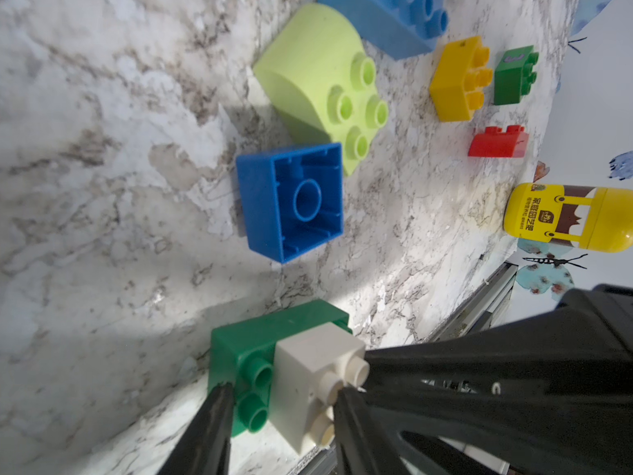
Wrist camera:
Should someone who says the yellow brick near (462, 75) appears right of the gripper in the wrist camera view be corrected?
No
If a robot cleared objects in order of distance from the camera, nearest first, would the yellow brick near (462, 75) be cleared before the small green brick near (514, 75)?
Yes
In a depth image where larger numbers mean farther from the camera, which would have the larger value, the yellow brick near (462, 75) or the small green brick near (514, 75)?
The small green brick
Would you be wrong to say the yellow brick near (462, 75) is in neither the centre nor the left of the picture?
No
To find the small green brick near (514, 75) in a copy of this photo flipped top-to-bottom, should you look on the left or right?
Right
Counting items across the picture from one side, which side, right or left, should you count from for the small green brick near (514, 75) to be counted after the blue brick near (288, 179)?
Left
